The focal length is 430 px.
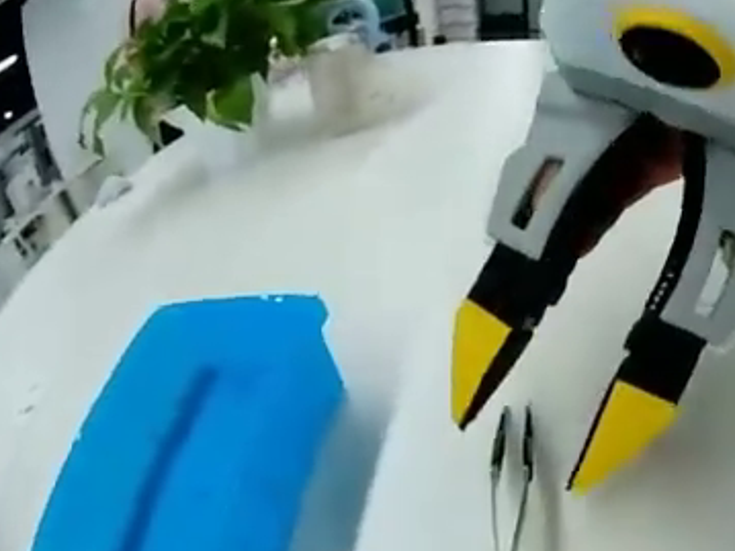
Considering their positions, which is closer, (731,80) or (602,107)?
(731,80)

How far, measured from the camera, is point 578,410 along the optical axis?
16.7 centimetres

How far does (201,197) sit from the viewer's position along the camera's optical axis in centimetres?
55.8

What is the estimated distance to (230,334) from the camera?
22.8 cm

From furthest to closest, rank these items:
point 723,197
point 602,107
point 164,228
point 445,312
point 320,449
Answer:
point 164,228
point 445,312
point 320,449
point 602,107
point 723,197

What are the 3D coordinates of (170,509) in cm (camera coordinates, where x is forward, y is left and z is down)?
(18.7, 11.2, 10.8)

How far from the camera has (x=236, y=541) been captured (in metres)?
0.127

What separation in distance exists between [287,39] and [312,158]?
188 millimetres

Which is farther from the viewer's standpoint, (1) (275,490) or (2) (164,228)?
(2) (164,228)

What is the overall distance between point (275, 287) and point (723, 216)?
0.917 feet

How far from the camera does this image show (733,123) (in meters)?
0.072

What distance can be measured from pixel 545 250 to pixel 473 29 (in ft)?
18.929

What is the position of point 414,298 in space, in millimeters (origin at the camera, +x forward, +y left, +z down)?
(260, -28, 14)

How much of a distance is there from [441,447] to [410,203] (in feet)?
0.763

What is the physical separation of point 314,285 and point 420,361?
113 mm

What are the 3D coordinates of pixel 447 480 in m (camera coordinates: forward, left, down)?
(0.161, -0.030, 0.084)

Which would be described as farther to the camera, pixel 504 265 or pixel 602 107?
pixel 504 265

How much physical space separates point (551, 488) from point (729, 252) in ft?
0.369

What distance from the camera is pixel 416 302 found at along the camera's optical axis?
0.257 metres

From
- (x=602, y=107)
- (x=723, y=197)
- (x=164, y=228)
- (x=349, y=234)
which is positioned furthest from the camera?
(x=164, y=228)

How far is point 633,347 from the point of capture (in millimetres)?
108

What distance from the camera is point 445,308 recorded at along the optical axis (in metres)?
0.245

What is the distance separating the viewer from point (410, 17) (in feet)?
5.762
